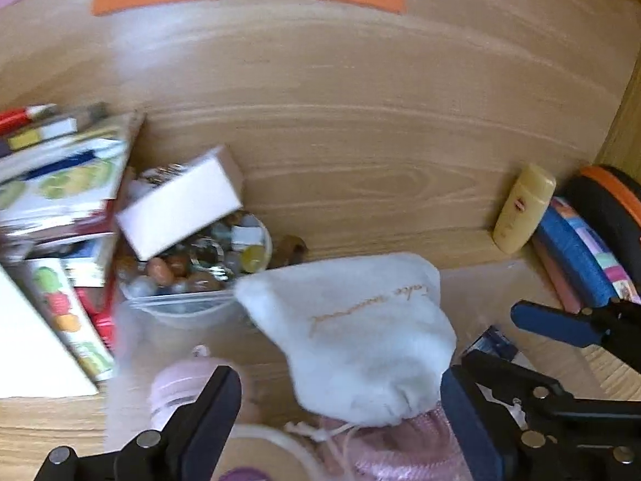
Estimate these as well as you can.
Give me the depth of the yellow bottle at (530, 196). Answer in centimeters. Roughly is fine. Spell it out. Twenty-nine centimetres.
Give me the depth of the white drawstring pouch. Answer in centimeters. Roughly is fine. Spell it out. Fourteen centimetres.
For a two-finger grasp, how wide is the white drawstring pouch (centimeters)? Roughly is fine. Spell it out. Eight centimetres.
how far apart the white drawstring pouch at (362, 331) and the yellow bottle at (530, 196)
Answer in centimeters. Roughly is fine. Spell it out. Twenty-six centimetres.
